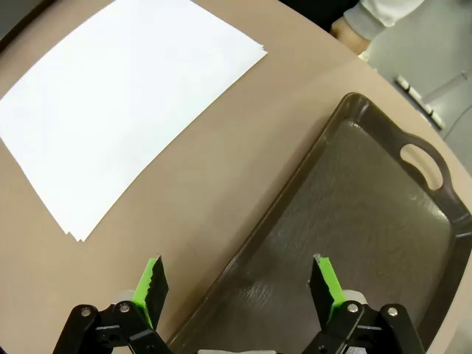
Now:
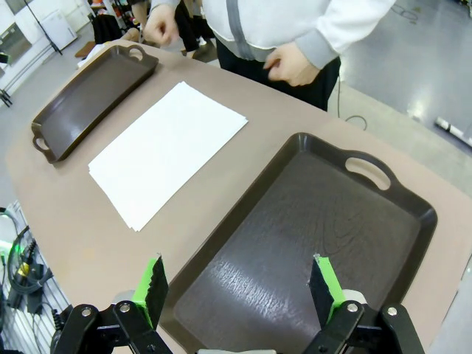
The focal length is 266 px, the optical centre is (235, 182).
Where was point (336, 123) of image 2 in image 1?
[384, 86]
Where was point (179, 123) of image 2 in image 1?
[148, 40]
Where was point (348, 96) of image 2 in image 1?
hidden
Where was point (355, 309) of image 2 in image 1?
on the gripper
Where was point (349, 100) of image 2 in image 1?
hidden
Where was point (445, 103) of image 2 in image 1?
[408, 64]
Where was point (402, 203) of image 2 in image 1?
[446, 208]
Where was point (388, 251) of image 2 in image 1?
[430, 265]
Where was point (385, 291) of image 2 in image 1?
[421, 311]
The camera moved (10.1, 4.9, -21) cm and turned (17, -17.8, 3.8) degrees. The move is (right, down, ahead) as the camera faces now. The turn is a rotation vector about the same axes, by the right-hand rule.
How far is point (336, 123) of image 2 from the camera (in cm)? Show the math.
In image 1: (384, 86)
Lens distortion: too large to triangulate
Depth ≈ 47.7 cm
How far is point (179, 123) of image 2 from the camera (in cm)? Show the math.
In image 1: (148, 40)
Lens distortion: too large to triangulate
Depth ≈ 54.3 cm
